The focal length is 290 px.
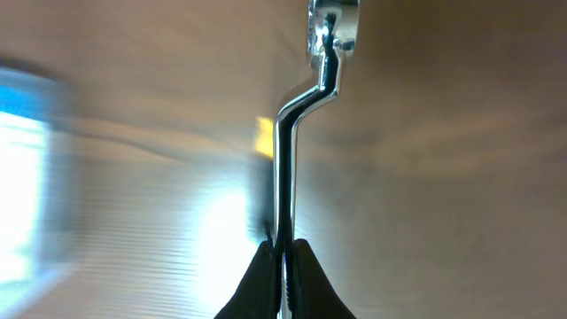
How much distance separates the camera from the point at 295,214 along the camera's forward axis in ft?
0.691

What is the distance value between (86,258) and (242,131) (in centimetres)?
17.7

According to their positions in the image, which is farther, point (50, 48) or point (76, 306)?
point (76, 306)

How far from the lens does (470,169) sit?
0.620ft

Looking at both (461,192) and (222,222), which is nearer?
(461,192)

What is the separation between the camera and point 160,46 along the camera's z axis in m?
0.199

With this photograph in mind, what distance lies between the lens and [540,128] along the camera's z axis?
0.178 m

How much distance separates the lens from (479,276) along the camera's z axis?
20.2 centimetres

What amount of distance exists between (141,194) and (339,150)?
15.5 cm

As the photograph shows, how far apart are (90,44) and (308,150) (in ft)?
0.569

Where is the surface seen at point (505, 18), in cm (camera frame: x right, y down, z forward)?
(13.3, -8.3, 16.9)

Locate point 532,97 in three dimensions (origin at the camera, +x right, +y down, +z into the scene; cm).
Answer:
(15.5, -3.8, 17.6)

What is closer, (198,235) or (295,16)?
(295,16)

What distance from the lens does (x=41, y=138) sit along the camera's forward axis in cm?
21.1

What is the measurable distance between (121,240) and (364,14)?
0.812 feet

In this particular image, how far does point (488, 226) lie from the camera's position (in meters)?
0.195

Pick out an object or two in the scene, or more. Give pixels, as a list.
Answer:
- metal wrench (283, 168)

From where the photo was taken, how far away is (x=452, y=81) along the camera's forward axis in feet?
0.589
